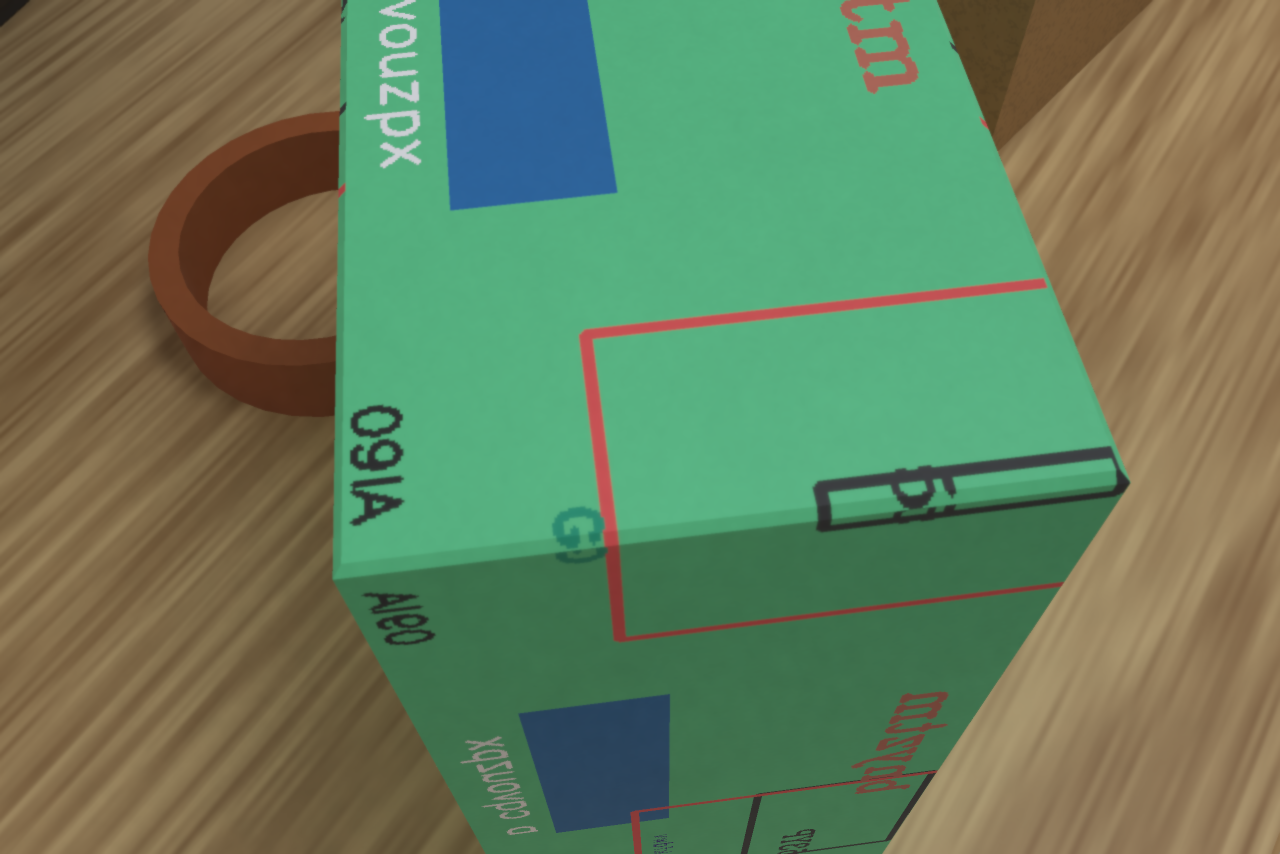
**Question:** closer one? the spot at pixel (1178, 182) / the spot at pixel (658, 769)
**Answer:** spot at pixel (658, 769)

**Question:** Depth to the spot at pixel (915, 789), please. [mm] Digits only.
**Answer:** 160

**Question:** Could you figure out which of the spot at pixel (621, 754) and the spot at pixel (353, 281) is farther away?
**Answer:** spot at pixel (621, 754)

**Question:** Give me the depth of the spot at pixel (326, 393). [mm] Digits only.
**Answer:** 311

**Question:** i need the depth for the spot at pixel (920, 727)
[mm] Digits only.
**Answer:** 136

